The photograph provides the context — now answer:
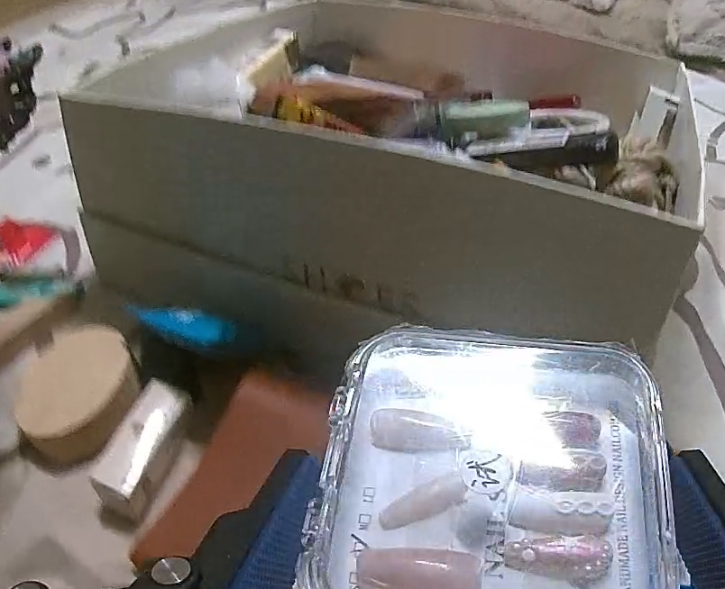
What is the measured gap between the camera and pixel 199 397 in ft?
0.776

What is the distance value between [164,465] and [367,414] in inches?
4.79

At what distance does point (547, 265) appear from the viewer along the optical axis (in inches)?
6.98

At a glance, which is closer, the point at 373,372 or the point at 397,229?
the point at 373,372

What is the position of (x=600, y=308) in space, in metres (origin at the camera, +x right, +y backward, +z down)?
(0.080, -0.177, 0.005)

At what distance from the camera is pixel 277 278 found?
0.786 ft

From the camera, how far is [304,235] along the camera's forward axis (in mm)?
220

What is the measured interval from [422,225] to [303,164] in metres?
0.050

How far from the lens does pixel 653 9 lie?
760 mm

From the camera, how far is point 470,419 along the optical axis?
12.0cm

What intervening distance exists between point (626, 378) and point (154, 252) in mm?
232

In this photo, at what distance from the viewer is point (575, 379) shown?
12.0 cm

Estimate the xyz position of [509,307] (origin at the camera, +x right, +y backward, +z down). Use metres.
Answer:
(0.052, -0.194, 0.005)

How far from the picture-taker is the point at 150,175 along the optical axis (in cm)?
24.6

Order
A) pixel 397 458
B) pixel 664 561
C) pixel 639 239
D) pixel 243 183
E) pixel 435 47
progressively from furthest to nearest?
pixel 435 47
pixel 243 183
pixel 639 239
pixel 397 458
pixel 664 561

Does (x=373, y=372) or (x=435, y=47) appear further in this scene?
(x=435, y=47)

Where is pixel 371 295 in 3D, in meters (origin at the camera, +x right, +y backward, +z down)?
(0.004, -0.221, 0.001)

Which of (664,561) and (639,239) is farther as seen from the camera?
(639,239)

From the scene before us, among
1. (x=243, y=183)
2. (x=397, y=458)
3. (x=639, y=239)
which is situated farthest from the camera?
(x=243, y=183)

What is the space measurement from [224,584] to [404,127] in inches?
9.22

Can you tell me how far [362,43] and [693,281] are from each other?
314 millimetres

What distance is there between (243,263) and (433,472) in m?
0.158

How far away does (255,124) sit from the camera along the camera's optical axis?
20.0 centimetres
